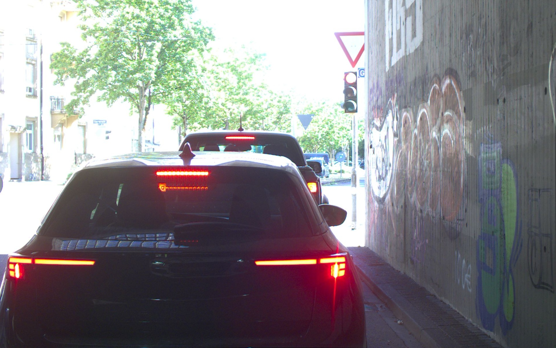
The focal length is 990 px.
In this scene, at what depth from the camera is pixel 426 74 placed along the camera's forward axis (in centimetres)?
1098

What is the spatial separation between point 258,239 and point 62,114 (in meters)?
59.0

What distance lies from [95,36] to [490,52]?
50901 mm

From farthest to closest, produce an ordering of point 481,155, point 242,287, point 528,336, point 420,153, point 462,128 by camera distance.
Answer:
1. point 420,153
2. point 462,128
3. point 481,155
4. point 528,336
5. point 242,287

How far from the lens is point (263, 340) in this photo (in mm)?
4469

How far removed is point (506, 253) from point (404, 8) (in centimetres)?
578

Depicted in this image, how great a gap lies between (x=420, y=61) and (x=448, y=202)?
86.5 inches

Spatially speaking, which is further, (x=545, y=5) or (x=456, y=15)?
(x=456, y=15)

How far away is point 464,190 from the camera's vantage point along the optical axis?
354 inches

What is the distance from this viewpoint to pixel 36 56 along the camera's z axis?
192 ft

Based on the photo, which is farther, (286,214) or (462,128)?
(462,128)

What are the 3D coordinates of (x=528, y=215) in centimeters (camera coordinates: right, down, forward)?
(175, 31, 690)

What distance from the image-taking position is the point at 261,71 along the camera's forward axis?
2994 inches

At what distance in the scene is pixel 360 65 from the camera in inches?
773

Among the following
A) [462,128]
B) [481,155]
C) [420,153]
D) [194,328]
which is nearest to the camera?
[194,328]

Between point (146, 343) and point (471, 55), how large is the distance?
522cm

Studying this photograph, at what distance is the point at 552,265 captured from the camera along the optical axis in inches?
246

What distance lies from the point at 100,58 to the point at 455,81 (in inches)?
1921

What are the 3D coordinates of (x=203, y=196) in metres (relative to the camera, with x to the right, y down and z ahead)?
(-0.35, 0.12, 4.76)

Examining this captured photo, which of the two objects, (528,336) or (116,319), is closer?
(116,319)

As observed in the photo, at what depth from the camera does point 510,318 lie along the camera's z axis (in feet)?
23.8

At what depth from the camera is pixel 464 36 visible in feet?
29.6

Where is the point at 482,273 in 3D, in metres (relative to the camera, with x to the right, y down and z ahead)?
(1.72, 0.85, 8.30)
